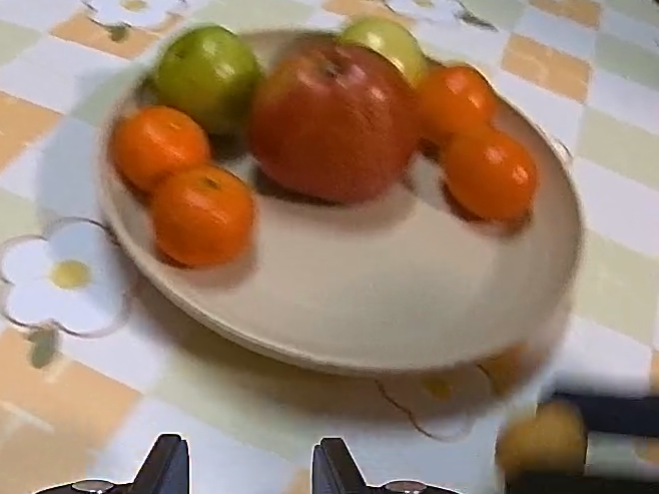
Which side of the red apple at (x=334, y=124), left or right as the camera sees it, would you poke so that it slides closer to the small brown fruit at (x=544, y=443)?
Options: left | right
left
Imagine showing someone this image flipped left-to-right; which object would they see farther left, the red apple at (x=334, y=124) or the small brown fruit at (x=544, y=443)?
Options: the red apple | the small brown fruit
the small brown fruit
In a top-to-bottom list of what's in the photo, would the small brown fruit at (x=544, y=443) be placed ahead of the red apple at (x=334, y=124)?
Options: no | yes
no
